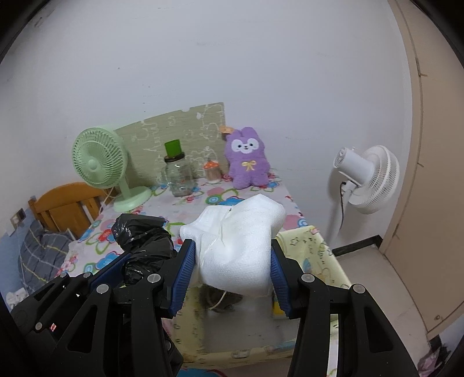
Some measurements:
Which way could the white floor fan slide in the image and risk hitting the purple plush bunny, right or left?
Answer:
left
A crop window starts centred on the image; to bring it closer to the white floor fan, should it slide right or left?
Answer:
right
